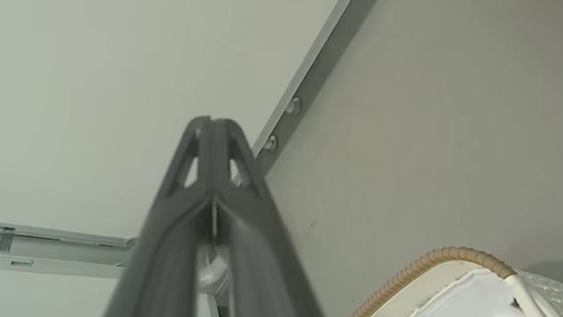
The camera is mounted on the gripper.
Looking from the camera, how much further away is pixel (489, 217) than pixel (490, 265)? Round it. About 7 inches.
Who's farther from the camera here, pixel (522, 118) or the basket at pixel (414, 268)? Pixel (522, 118) is deeper.
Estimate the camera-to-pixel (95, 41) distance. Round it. Depth: 25 inches.
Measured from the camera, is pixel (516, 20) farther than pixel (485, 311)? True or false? true
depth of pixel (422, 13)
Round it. Close to 27 inches.
